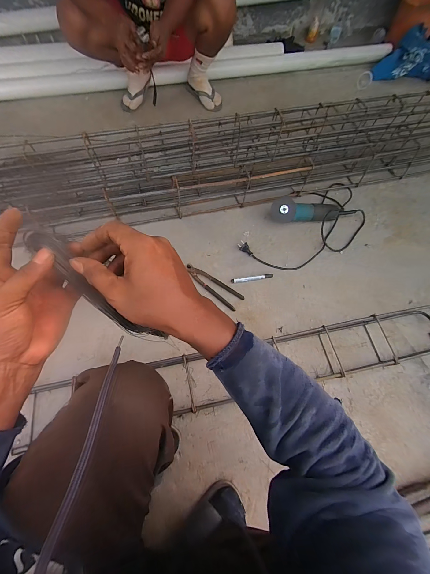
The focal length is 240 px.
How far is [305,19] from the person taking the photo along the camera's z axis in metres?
1.501

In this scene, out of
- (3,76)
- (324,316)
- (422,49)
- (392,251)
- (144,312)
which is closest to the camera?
(144,312)

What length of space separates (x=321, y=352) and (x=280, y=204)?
0.521 meters

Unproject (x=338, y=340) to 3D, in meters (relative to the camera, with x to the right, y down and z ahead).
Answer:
(0.388, 0.167, 0.753)

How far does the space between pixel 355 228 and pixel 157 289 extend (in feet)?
3.160

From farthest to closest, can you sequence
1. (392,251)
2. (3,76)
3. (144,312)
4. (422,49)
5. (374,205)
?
(422,49) > (3,76) > (374,205) > (392,251) > (144,312)

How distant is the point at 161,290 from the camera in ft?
0.760

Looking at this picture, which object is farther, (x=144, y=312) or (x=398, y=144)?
(x=398, y=144)

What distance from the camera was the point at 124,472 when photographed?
0.273 metres

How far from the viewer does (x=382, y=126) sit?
88.8 cm

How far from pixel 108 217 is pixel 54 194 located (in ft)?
0.550

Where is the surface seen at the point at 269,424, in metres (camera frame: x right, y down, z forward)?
(0.058, 0.147, 0.256)

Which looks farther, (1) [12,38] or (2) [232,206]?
(1) [12,38]

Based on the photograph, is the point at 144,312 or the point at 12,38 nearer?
the point at 144,312

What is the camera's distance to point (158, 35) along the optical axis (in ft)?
2.319

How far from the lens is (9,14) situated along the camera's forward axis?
1226 mm

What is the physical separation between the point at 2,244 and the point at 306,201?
0.987m

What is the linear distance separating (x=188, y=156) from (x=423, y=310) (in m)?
0.890

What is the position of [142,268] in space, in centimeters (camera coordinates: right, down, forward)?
(-6.8, -1.8, 22.7)

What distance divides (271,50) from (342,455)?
1.869 metres

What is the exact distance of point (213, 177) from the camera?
0.892m

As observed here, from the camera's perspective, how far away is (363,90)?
4.237ft

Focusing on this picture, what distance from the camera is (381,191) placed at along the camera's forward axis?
3.373ft
